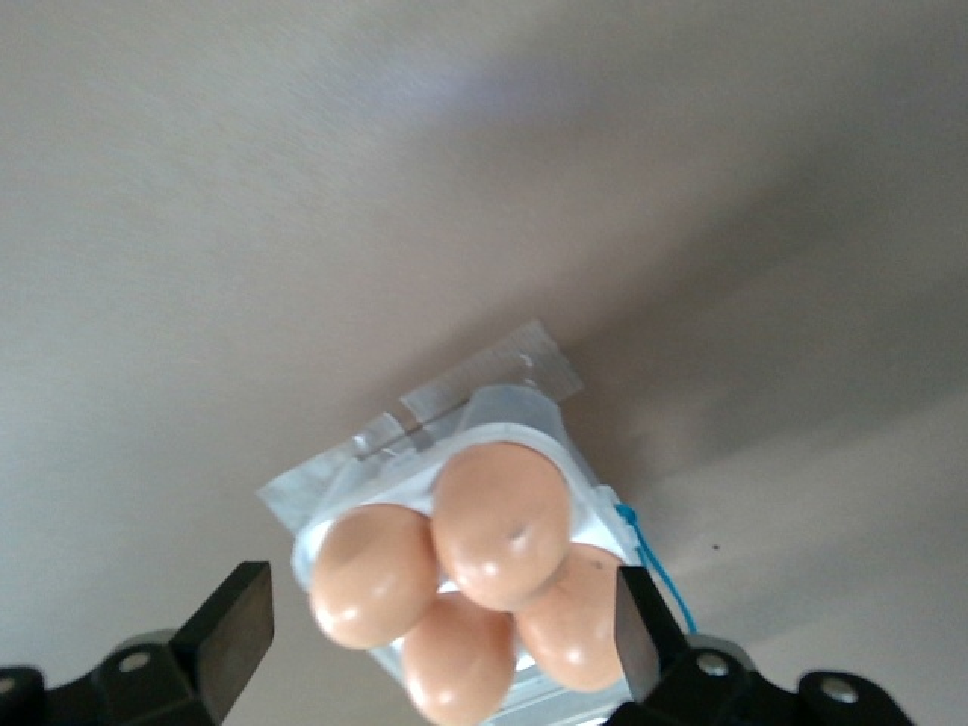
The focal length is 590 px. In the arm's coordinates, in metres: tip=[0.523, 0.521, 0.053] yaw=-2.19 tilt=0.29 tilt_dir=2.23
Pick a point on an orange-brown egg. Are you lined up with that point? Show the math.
Orange-brown egg: pixel (374, 570)
Spot straight below the gripper: (449, 578)
Offset right in the picture ≈ -0.023 m
Offset up in the picture ≈ -0.003 m
Picture right, in the arm's axes = (cos(yaw), sin(yaw)) = (cos(-2.19), sin(-2.19)) = (-0.580, -0.814)
Picture up, in the arm's axes = (-sin(yaw), cos(yaw)) = (0.814, -0.580)
Move = offset right · picture right + offset up · picture up = -0.023 · (-0.580, -0.814) + (-0.003) · (0.814, -0.580) = (0.011, 0.020) m
Target = tip + move = (0.523, 0.521) + (0.011, 0.020) = (0.534, 0.541) m
Length of the move = √(0.011² + 0.020²) = 0.023 m
Lined up (within 0.02 m)? 0.023 ≥ 0.02, so no
